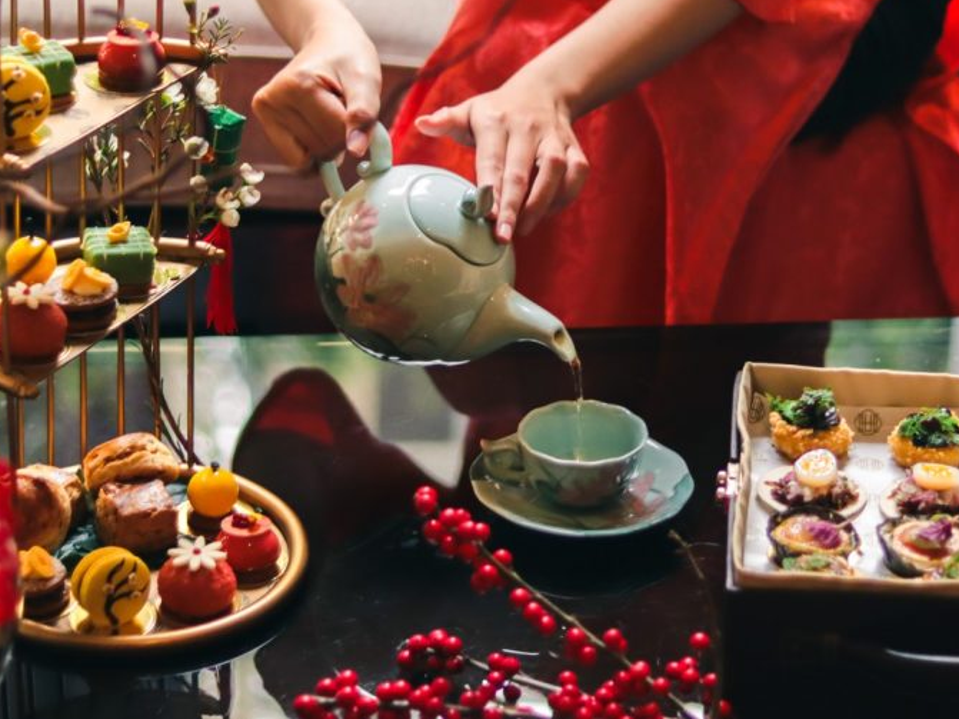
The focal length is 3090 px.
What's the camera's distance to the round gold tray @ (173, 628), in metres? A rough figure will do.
1.85 m from the camera.
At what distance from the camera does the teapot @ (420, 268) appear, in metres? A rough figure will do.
1.97 m, roughly.
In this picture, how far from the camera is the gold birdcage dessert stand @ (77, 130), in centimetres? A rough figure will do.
About 183 cm.
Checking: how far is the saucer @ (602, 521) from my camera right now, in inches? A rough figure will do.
Around 78 in.
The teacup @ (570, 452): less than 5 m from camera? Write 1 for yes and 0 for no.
1
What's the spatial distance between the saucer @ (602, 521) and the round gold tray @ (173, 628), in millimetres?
That's roughly 296 mm.
